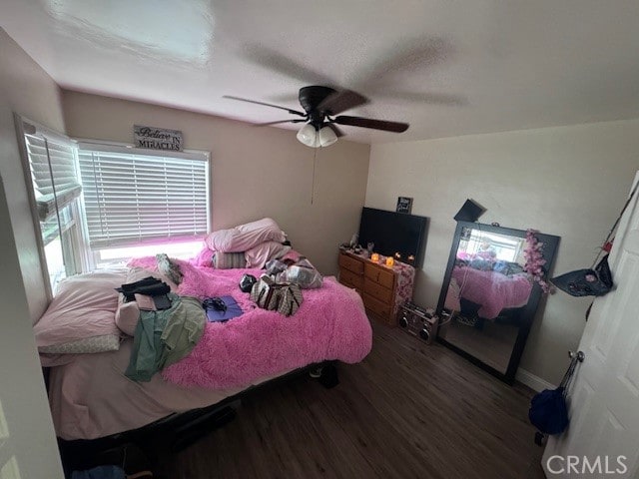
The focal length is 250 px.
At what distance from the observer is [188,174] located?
109 inches

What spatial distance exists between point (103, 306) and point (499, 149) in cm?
349

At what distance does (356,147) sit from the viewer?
374 cm

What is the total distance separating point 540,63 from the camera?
1.19m

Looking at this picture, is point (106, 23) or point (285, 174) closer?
point (106, 23)

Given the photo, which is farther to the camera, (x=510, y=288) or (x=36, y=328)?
(x=510, y=288)

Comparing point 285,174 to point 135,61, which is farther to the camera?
point 285,174

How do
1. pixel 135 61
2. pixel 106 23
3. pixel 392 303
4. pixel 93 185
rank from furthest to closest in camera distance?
pixel 392 303
pixel 93 185
pixel 135 61
pixel 106 23

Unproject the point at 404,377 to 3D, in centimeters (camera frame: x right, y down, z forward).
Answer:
(80, 129, 231)

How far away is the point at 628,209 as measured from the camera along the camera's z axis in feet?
4.33

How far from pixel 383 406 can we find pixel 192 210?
2.76 meters

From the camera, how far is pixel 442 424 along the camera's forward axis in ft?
6.11

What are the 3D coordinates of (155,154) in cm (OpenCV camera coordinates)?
(-168, -87, 254)

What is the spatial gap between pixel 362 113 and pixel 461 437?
2.63 m

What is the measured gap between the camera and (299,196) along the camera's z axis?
352cm

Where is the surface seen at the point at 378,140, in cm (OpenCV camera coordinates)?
(83, -139, 345)

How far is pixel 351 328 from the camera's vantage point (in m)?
1.98

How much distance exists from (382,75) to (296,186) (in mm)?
2150

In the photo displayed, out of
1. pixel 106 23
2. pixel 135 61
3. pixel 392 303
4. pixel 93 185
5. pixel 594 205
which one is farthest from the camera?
pixel 392 303

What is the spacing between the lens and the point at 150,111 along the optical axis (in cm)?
244

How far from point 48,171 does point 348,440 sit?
8.78 feet

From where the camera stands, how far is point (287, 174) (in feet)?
11.0

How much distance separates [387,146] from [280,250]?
219 centimetres
